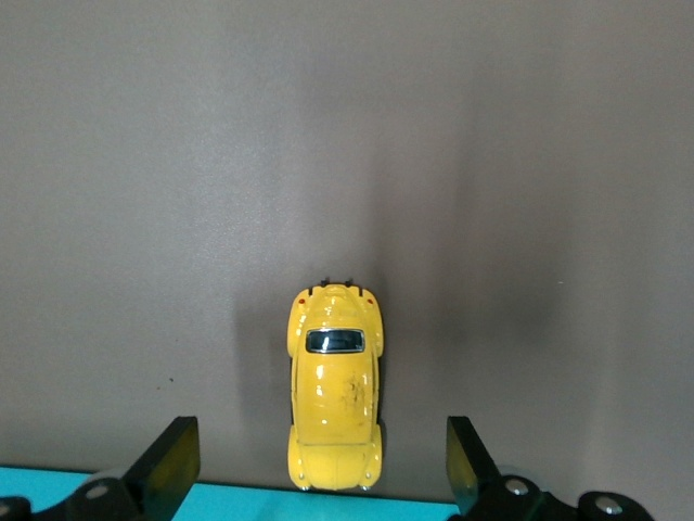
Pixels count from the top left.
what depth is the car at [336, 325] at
189 mm
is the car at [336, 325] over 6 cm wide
no
